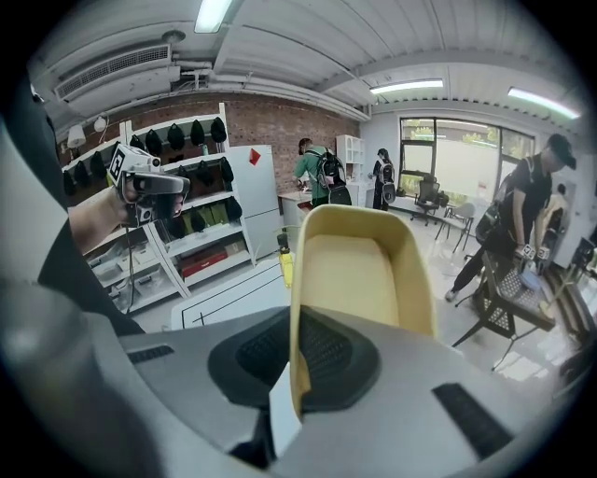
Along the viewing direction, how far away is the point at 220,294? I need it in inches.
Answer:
Looks like 19.4 in.
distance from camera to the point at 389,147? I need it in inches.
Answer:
Estimated at 117.3 in.
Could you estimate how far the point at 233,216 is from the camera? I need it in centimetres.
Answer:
Maybe 153.8 cm.
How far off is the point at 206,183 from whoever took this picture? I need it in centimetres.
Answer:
About 125.0 cm.
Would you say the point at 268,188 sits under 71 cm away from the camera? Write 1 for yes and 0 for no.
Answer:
0
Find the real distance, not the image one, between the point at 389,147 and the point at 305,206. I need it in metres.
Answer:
It comes to 3.049 m.
